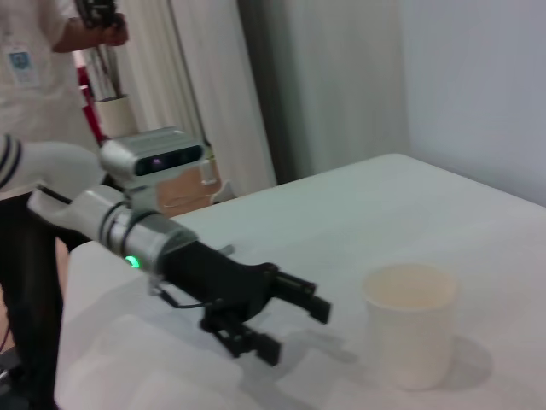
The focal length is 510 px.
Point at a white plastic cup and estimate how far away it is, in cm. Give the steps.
Position in the image: (410, 298)
Opposite edges: (410, 264), (410, 389)
Size in pixels = 389 - 264 = 125 px
Actual size ≈ 10.4 cm
Distance = focal length × actual size / size in pixels = 510 × 10.4 / 125 = 42.4 cm
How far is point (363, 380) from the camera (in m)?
0.45
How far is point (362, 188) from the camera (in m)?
0.87
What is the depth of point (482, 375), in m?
0.43
